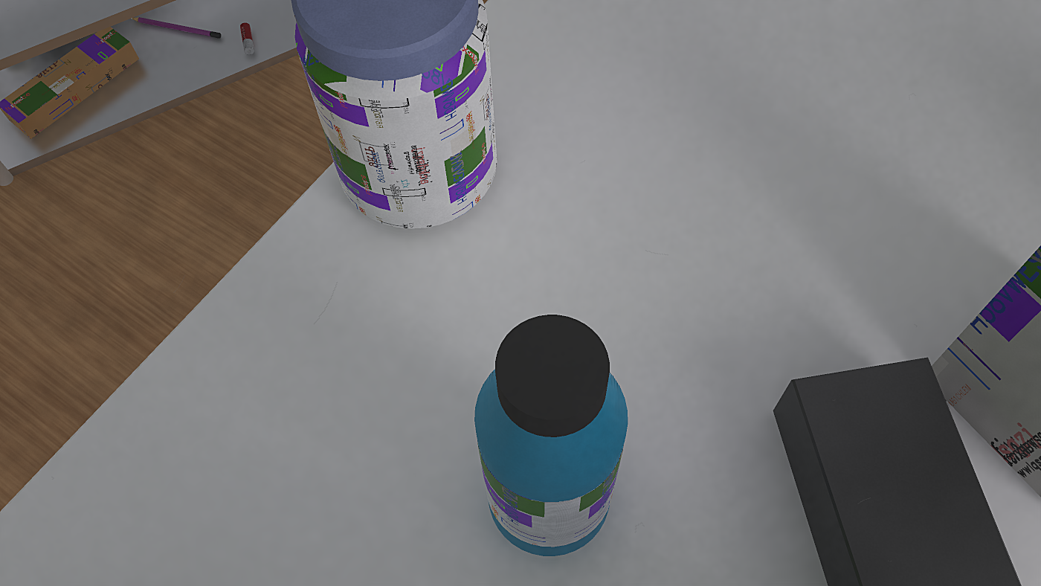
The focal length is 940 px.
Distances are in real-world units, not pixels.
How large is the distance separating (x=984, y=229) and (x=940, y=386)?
0.082m

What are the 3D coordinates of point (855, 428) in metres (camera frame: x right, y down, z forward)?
(0.116, 0.047, 0.326)

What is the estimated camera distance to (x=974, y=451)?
35.4cm

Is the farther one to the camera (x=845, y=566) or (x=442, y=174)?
(x=442, y=174)

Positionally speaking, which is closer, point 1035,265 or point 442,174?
point 1035,265

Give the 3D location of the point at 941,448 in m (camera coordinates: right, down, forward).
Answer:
(0.145, 0.053, 0.322)

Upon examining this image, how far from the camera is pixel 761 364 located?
373 millimetres

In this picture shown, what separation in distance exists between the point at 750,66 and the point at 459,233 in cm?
16.4

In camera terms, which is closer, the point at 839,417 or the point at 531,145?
the point at 839,417

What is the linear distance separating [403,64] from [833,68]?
230 mm

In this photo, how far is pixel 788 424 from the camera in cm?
34.7

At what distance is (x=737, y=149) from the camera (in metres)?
0.423

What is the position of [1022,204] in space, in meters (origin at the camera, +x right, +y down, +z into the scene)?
(0.217, -0.038, 0.406)

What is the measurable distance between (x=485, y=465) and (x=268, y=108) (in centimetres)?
113.3

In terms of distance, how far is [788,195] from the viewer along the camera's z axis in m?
0.410

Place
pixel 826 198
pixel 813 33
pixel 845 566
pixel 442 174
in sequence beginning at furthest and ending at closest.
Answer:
1. pixel 813 33
2. pixel 826 198
3. pixel 442 174
4. pixel 845 566

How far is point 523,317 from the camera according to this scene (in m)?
0.385

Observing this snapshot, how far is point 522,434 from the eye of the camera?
0.255m

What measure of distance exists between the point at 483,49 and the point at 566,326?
5.31 inches

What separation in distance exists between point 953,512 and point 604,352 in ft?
0.490

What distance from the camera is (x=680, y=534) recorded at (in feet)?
1.120

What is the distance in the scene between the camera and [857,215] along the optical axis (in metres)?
0.405

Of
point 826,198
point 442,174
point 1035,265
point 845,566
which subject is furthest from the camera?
point 826,198
